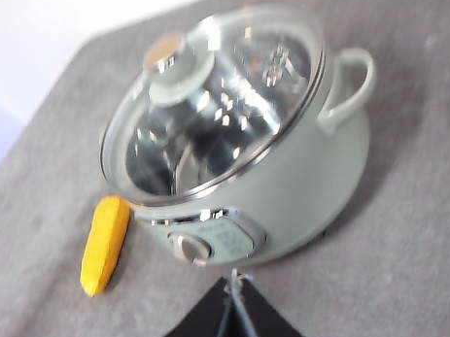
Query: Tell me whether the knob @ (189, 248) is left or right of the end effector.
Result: Looks like left.
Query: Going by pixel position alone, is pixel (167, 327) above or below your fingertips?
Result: In the photo, pixel (167, 327) is below the fingertips.
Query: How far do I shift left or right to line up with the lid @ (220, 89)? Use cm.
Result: About 1.8 cm to the left, I think.
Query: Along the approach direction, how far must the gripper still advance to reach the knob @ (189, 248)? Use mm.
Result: That'd be 218 mm.
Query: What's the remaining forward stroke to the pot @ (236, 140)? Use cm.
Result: Around 38.9 cm forward.
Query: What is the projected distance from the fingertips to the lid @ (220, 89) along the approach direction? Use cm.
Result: 38.1 cm more.
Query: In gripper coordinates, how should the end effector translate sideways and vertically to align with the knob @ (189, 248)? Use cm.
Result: It's 4.0 cm to the left and 9.9 cm down.
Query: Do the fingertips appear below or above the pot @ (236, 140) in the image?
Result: The fingertips appear below the pot @ (236, 140) in the image.
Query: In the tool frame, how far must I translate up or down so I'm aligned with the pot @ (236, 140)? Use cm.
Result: In the tool frame, the vertical correction needed to align with the pot @ (236, 140) is 4.5 cm down.
